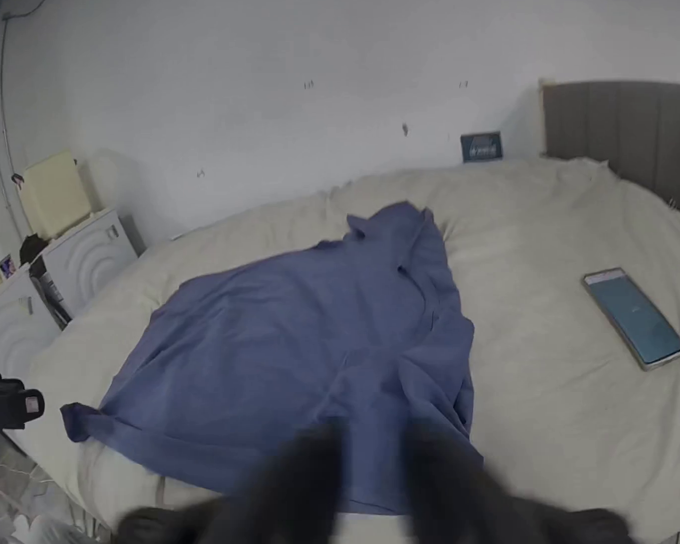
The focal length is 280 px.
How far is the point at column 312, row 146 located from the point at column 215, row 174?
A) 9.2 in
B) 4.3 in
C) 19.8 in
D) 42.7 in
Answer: C) 19.8 in
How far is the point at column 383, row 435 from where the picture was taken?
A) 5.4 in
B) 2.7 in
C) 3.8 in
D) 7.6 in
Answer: D) 7.6 in
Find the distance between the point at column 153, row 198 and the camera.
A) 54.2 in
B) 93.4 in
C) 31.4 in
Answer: A) 54.2 in
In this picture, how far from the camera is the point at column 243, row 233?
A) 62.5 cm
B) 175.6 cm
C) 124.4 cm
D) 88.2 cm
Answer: D) 88.2 cm
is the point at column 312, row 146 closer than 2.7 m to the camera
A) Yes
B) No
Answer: A) Yes
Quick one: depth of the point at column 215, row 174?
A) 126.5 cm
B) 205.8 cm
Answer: A) 126.5 cm
